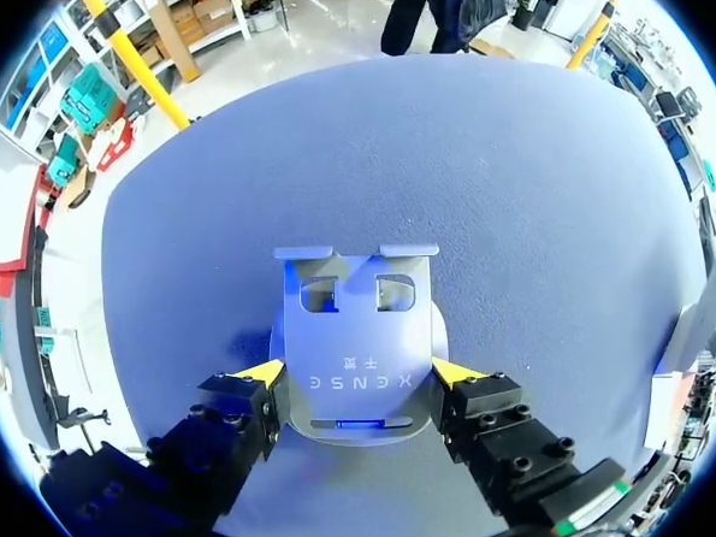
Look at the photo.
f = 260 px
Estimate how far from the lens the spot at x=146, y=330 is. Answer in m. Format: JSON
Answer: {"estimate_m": 0.138}
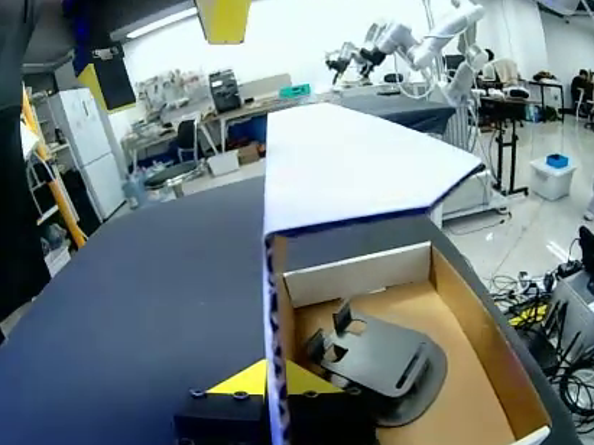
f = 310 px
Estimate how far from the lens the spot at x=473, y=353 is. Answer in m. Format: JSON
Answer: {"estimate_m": 0.183}
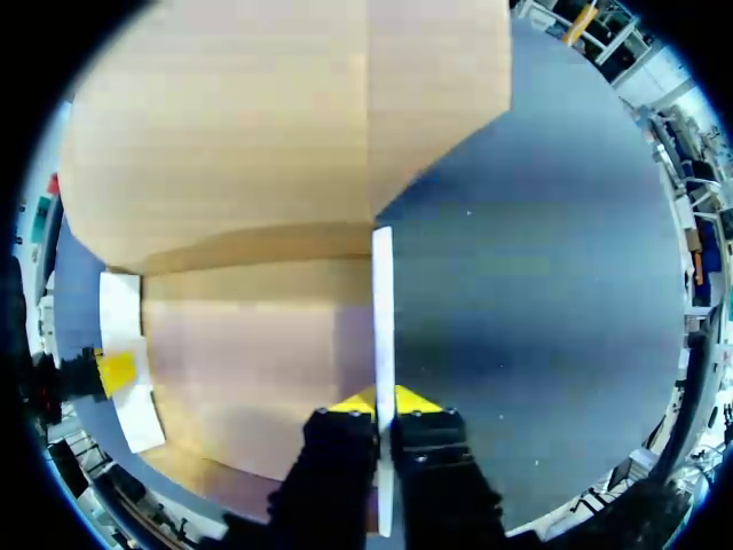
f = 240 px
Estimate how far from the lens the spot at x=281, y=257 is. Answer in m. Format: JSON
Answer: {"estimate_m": 0.103}
